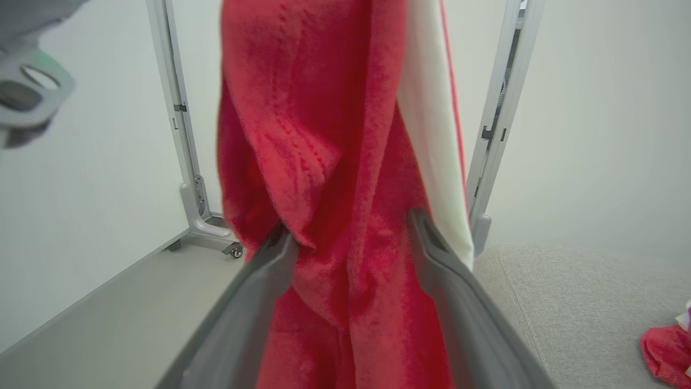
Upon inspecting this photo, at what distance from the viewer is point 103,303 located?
0.75m

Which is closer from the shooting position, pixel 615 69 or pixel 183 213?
pixel 615 69

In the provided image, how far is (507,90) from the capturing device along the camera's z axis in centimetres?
67.5

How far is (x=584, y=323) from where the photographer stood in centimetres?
30.4

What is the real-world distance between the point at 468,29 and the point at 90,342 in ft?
4.03

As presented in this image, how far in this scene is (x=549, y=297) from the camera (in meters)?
0.35

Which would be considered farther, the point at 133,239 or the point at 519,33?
the point at 133,239

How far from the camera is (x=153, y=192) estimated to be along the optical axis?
79.3 centimetres

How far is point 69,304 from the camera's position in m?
0.61

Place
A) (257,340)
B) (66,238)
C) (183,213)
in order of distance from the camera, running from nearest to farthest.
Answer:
(257,340) → (66,238) → (183,213)

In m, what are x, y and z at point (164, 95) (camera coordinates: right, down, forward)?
(-0.540, -0.298, 0.780)

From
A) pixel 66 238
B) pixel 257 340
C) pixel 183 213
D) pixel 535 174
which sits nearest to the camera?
pixel 257 340

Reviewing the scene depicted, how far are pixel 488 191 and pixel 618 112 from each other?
1.163 ft

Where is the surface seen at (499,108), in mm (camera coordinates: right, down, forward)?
(413, -230, 699)

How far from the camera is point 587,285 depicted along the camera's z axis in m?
0.36

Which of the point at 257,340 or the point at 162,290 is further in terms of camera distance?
the point at 162,290

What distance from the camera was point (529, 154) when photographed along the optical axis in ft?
2.35

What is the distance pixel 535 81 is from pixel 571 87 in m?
0.09

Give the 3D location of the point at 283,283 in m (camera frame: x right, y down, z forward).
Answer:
(-0.020, 0.029, 0.087)

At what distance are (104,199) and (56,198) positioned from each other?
0.335 ft

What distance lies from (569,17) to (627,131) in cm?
32.1

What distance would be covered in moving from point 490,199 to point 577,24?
0.47 meters

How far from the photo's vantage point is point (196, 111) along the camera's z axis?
0.91 meters
